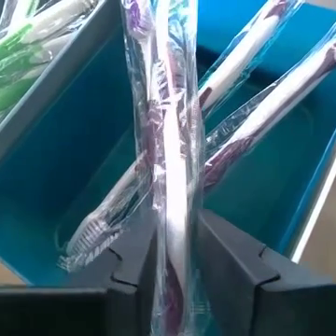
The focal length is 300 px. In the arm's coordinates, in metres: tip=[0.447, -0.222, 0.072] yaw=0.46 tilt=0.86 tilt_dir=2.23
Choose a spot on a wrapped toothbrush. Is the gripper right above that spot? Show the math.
Wrapped toothbrush: pixel (168, 140)
Going straight down, the gripper lands at: (180, 218)
Offset right in the picture ≈ -0.002 m
Offset up in the picture ≈ 0.029 m
Picture right, in the arm's axes = (cos(yaw), sin(yaw)) = (cos(0.46), sin(0.46)) = (0.896, 0.444)
Picture up, in the arm's axes = (-sin(yaw), cos(yaw)) = (-0.444, 0.896)
Move = offset right · picture right + offset up · picture up = -0.002 · (0.896, 0.444) + 0.029 · (-0.444, 0.896) = (-0.015, 0.025) m
New position = tip + move = (0.447, -0.222) + (-0.015, 0.025) = (0.432, -0.197) m
Length of the move = √((-0.015)² + 0.025²) = 0.029 m
Lined up (within 0.02 m)? 0.029 ≥ 0.02, so no
